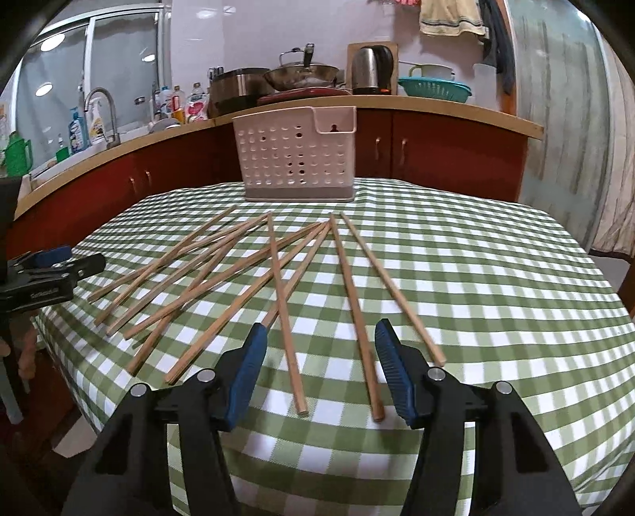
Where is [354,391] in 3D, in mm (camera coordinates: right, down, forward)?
(20, 70, 125)

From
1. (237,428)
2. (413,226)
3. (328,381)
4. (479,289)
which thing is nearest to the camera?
(237,428)

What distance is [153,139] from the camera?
62.0cm

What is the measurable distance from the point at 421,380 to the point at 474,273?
17.2 centimetres

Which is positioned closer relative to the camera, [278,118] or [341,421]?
[341,421]

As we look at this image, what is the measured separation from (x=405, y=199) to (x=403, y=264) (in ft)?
0.612

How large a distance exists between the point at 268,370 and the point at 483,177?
0.650m

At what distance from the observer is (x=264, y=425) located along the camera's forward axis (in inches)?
4.27

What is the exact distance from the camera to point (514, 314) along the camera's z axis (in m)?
0.152

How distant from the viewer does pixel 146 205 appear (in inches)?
19.00

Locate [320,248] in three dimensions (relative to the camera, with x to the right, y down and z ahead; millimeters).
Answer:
(1, -20, 251)

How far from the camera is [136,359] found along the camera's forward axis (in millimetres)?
132

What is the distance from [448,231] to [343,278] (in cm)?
16.0

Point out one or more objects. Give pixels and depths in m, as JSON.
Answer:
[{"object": "tablecloth", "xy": [496, 278], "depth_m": 0.191}, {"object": "chopsticks", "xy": [283, 302], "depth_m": 0.180}, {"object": "holder", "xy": [294, 159], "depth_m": 0.330}]

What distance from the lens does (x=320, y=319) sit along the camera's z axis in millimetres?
171

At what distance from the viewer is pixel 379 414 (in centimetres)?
10.9

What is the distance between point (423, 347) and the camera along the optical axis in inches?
5.50

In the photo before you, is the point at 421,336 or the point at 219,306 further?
the point at 219,306
